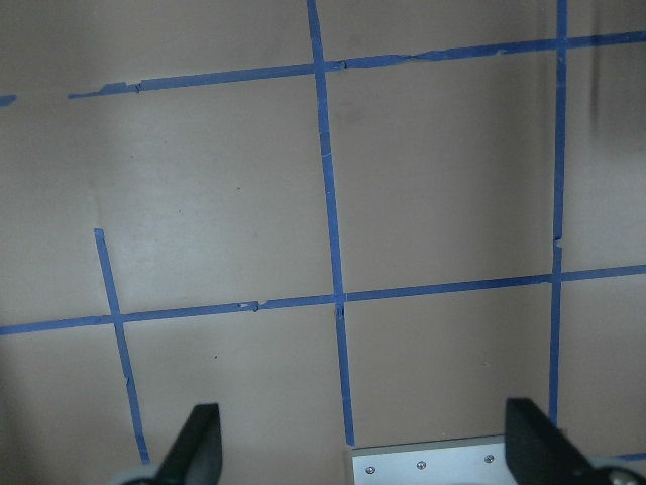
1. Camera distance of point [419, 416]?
Roughly 0.555 metres.
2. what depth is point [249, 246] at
Roughly 0.503 metres.
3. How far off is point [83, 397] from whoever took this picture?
Roughly 0.544 metres.
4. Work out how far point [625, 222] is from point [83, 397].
Roughly 0.636 metres.
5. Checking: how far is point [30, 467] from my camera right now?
Roughly 0.566 metres.
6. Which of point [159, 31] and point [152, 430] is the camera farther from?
Point [152, 430].
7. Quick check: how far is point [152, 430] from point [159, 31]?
Roughly 0.441 metres.
